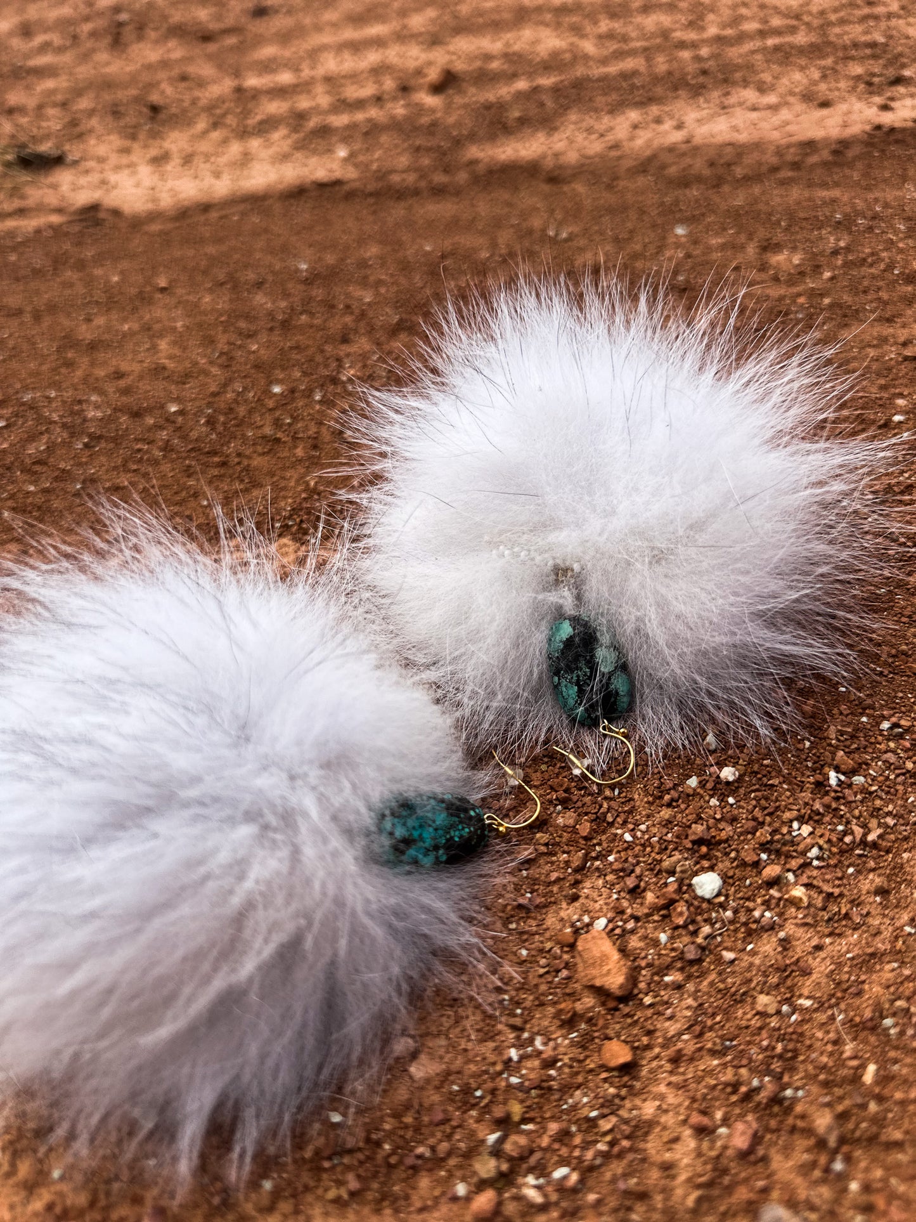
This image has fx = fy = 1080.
<question>Grasp planning: width of the earring wire loop seen at (607, 735), in m?</question>
<answer>roughly 0.012 m</answer>
<question>Please work out how wide the white fur pom seen at (618, 512) is. Answer in m.</question>
<answer>0.100 m</answer>
<question>Estimate the green turquoise pendant seen at (432, 831)'s real width, not how big it looks in the image. Answer in m.</question>
<answer>0.012 m or so.</answer>
<question>Give me the range from the camera to the gold ear wire hook seen at (502, 821). Answer in m.</question>
<answer>About 0.202 m from the camera.</answer>
